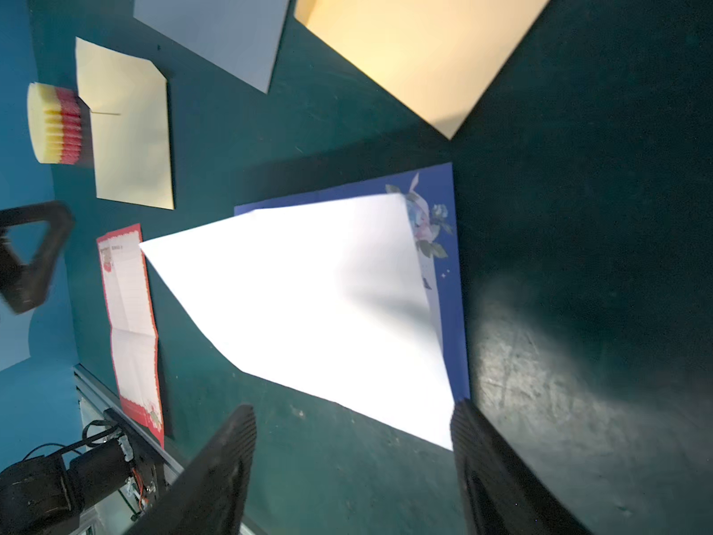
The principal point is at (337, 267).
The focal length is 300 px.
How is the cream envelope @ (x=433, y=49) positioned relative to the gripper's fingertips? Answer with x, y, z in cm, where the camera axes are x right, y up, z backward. [3.9, 13.2, -3.4]
